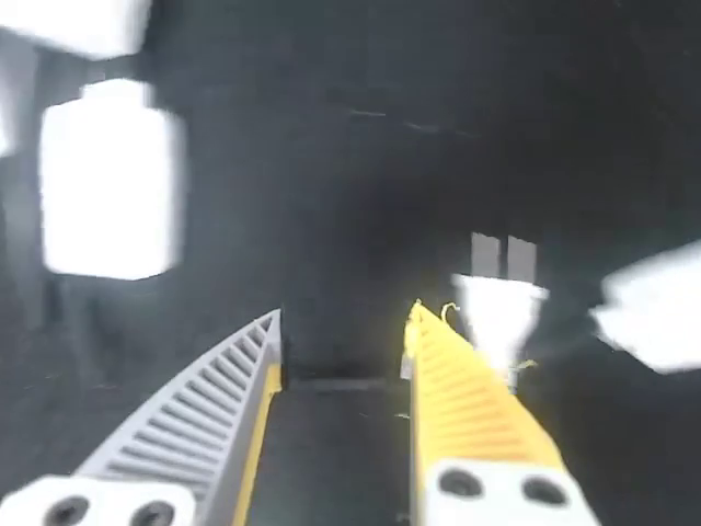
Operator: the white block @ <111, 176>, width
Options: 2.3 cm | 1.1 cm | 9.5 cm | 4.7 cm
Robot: 4.7 cm
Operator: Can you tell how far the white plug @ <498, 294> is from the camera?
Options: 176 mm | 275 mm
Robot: 176 mm
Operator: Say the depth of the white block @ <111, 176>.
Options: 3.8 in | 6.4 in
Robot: 6.4 in
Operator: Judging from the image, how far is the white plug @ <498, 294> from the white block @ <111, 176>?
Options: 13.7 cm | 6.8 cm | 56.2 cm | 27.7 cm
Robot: 13.7 cm
